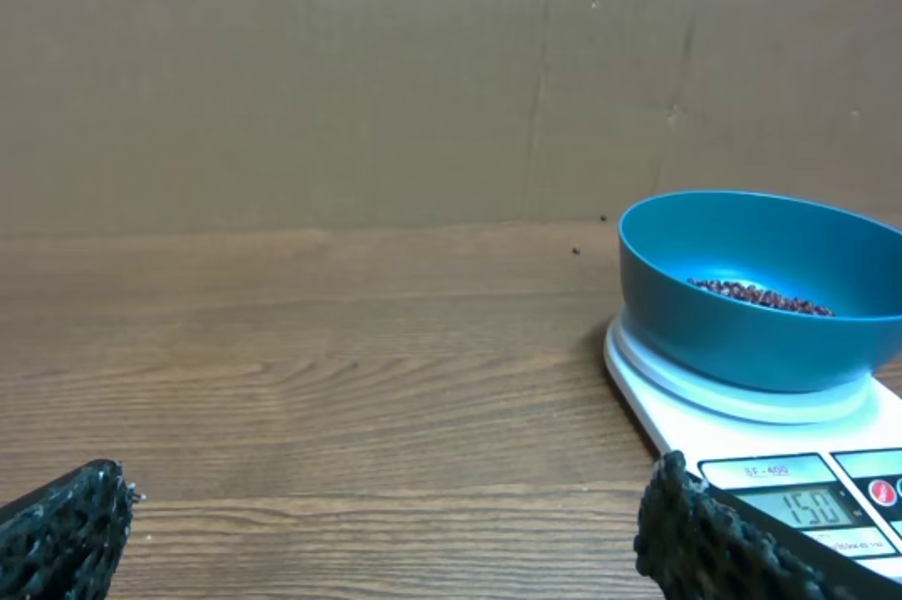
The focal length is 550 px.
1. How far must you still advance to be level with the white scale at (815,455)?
Approximately 14.9 cm.
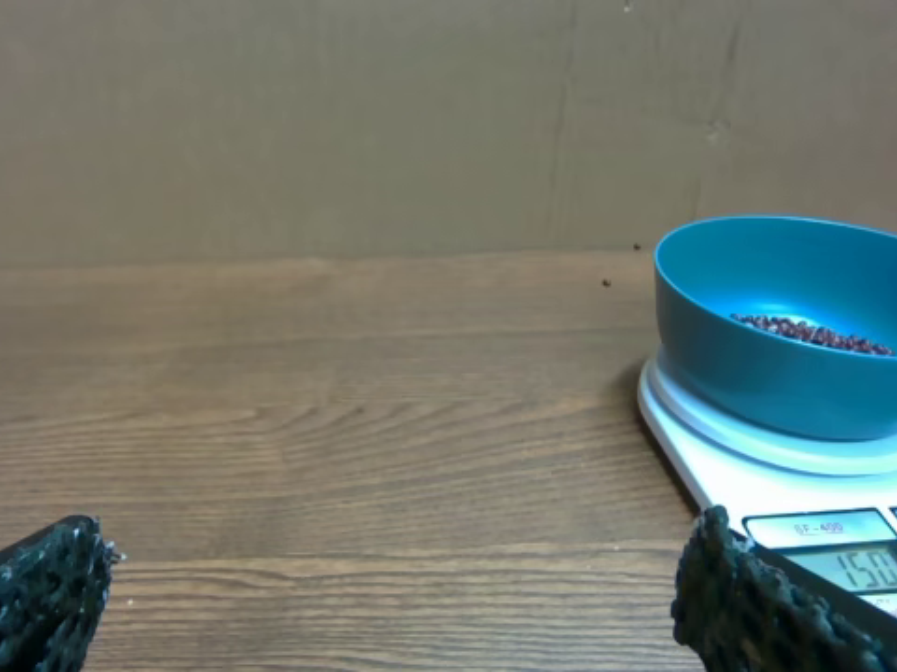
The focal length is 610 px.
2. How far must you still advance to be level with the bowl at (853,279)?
Approximately 28.3 cm.
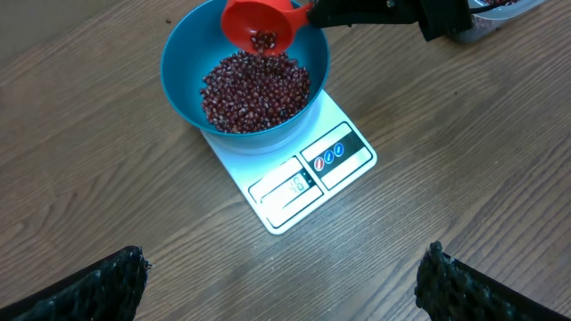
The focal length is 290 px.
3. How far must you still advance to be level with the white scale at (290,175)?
Approximately 21.9 cm.
